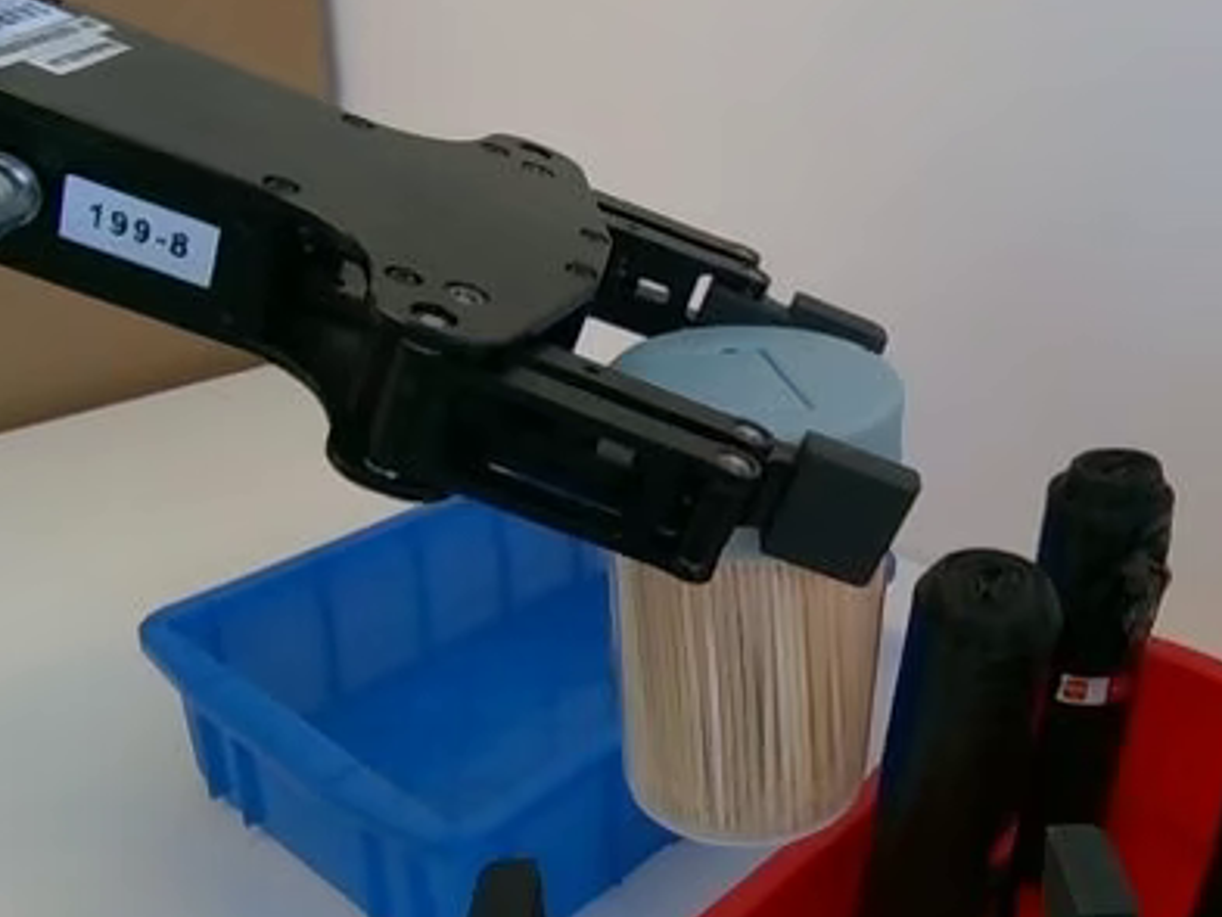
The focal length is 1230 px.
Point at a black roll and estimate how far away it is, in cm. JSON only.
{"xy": [981, 613], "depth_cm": 29.3}
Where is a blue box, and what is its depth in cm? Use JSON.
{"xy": [402, 691], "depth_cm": 52.1}
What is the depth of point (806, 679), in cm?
19.7
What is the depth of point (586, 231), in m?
0.19
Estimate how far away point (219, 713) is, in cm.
39.5
